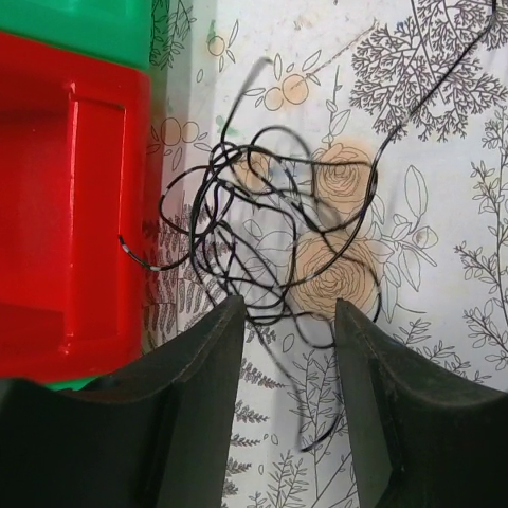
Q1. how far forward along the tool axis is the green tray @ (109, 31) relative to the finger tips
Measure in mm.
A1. 77

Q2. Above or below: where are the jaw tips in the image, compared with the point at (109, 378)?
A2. above

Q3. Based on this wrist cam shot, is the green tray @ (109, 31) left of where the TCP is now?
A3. yes

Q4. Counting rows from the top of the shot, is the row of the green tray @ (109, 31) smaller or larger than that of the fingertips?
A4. smaller

